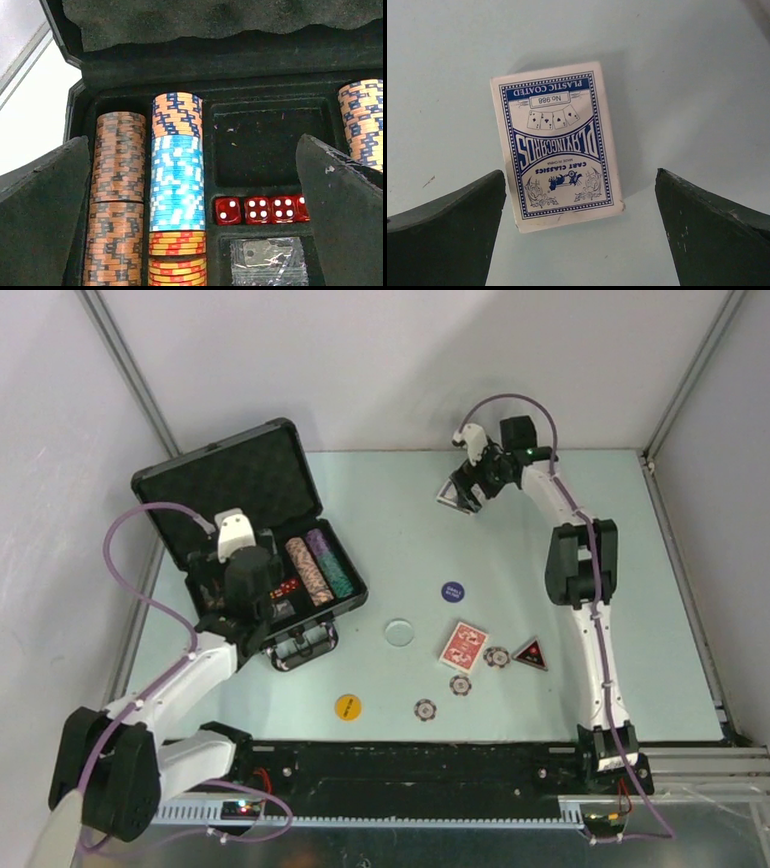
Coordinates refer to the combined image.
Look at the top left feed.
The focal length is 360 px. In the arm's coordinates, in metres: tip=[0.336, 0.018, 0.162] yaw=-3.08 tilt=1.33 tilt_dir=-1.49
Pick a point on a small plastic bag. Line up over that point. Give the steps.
Small plastic bag: pixel (268, 268)
Going straight down, the gripper lands at: (211, 203)
Offset right in the image ≈ 0.039 m
Offset up in the image ≈ -0.044 m
Image right, in the arm's axes = (cos(yaw), sin(yaw)) = (cos(-3.08), sin(-3.08)) = (-0.998, -0.062)
Image up, in the arm's axes = (-sin(yaw), cos(yaw)) = (0.062, -0.998)
Move = offset right * image right + offset up * image up = 0.039 * (-0.998, -0.062) + (-0.044) * (0.062, -0.998) = (-0.042, 0.041) m
Target = tip + move = (0.336, 0.018) + (-0.042, 0.041) = (0.294, 0.059) m
Length of the move = sqrt((-0.042)^2 + 0.041^2) = 0.059 m
Lined up before moving (within 0.02 m)? 0.059 >= 0.02, so no
